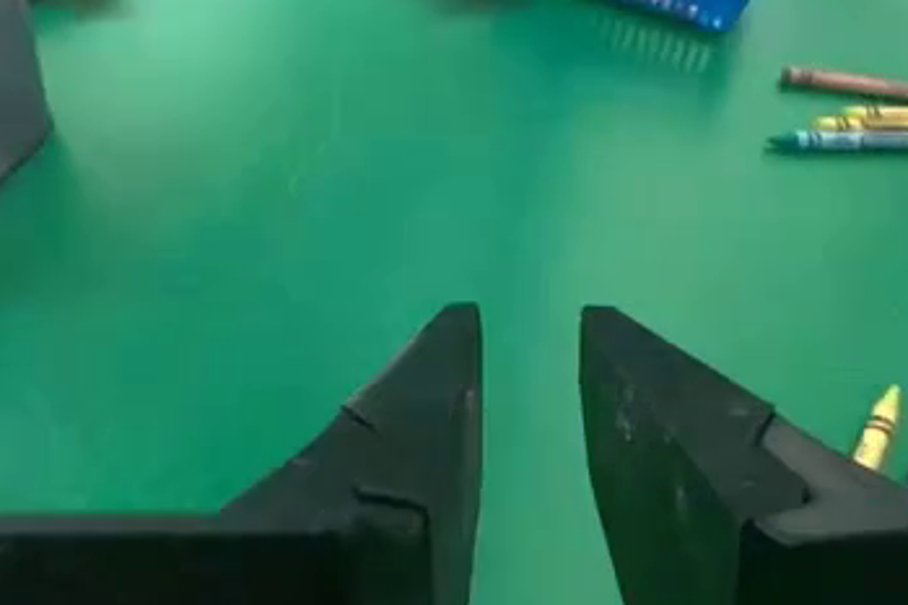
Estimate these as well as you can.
**Question:** Suppose two grippers wait at opposite side edges of the image. Which one, right or left, has the shorter reach to the yellow crayon at <883, 416>?
**Answer:** right

**Question:** Would the yellow crayon at <883, 416> mostly fit inside a crop of the image's right half?
**Answer:** yes

